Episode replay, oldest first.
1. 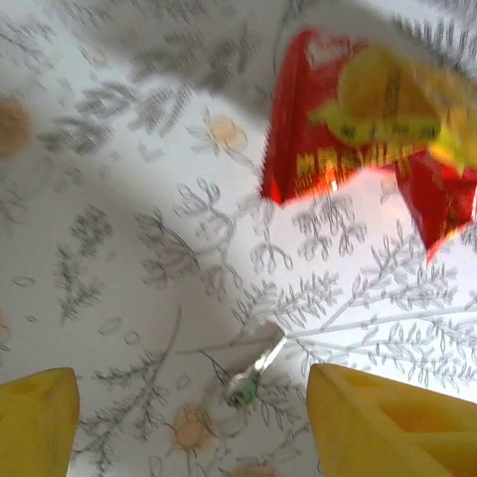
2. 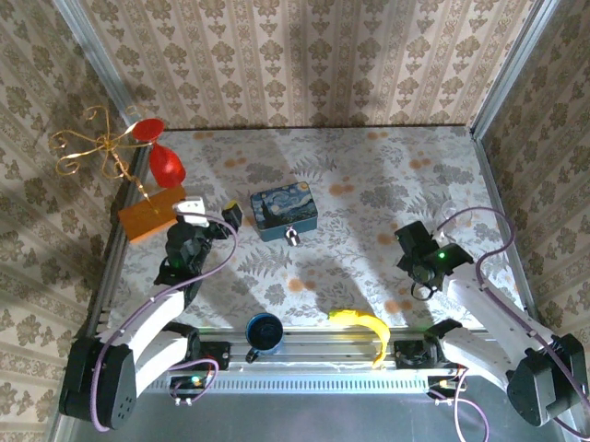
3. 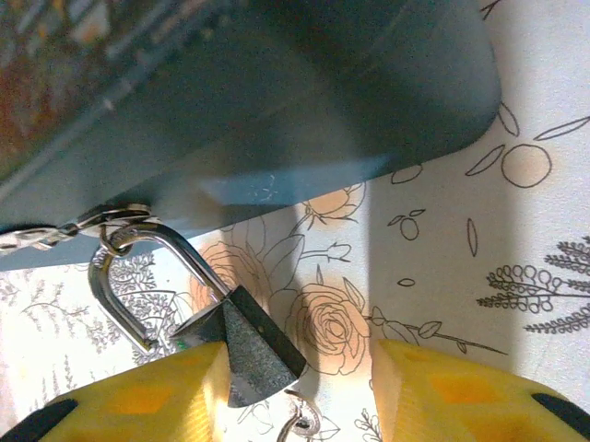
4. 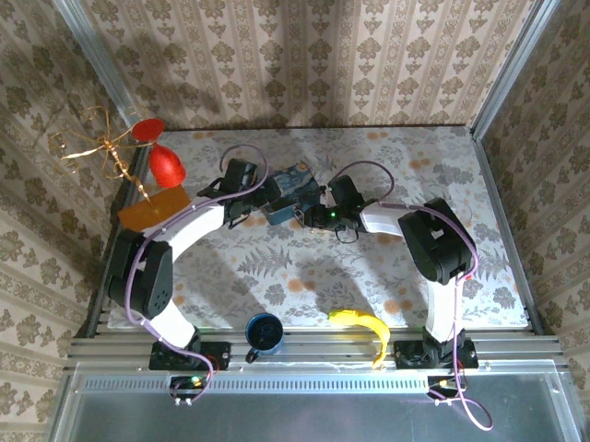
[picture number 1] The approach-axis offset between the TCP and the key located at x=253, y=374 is 6.0 centimeters.
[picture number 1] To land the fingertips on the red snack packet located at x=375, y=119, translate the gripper 6.1 centimeters to the right, 5.3 centimeters up and 6.3 centimeters forward.
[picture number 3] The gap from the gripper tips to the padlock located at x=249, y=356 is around 1.5 centimeters.
